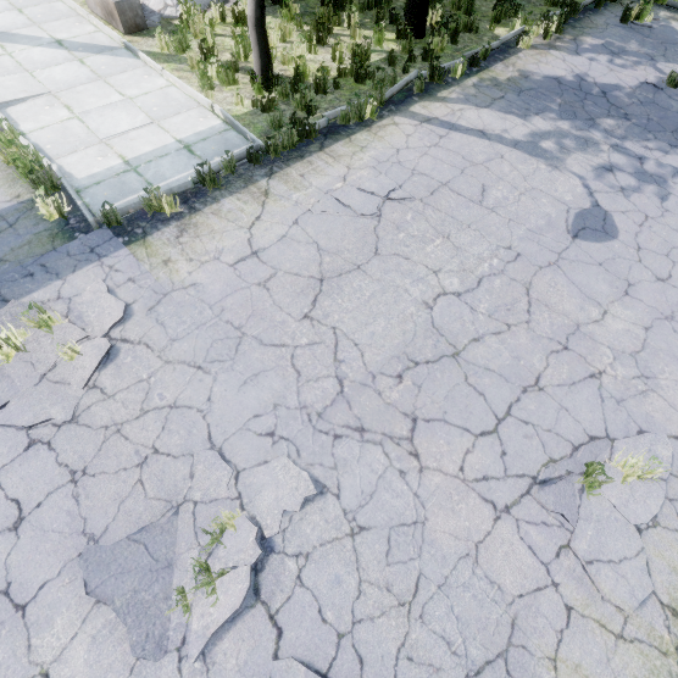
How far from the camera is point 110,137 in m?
7.34

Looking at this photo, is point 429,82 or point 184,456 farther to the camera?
point 429,82

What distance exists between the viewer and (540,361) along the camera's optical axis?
5072 millimetres

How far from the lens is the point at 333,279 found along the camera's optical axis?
5.71 metres

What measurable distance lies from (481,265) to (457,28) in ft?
27.0

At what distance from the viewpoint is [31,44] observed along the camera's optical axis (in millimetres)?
9031

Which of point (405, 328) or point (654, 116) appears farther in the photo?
point (654, 116)

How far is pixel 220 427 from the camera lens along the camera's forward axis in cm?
444

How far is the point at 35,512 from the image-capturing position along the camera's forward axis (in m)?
3.91

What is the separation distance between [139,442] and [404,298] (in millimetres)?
3768

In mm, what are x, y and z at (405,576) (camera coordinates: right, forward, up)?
(653, 3675, -2313)

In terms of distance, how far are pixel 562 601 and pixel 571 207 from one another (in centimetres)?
618

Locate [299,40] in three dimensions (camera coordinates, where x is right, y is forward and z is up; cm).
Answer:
(-93, 984, 721)

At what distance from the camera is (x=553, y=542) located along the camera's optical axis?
3869 mm

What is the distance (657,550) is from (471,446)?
2.12 meters

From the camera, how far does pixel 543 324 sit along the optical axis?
5409mm

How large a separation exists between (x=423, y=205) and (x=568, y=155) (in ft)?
11.7

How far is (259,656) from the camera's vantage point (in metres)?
3.32

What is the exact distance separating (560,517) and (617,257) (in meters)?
4.47

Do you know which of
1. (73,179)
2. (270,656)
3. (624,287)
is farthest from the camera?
(73,179)

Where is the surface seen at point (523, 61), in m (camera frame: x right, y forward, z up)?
(4.66, 9.90, 6.94)

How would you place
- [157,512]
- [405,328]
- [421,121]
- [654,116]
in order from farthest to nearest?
[654,116] > [421,121] > [405,328] > [157,512]

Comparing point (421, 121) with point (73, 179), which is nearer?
point (73, 179)
